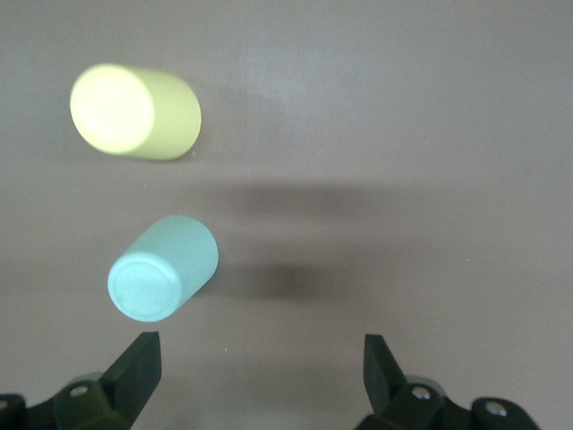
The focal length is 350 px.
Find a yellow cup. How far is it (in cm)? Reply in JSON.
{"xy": [138, 112], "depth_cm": 22.6}
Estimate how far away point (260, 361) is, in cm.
35.6
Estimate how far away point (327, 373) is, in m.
0.356
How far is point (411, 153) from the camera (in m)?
0.304
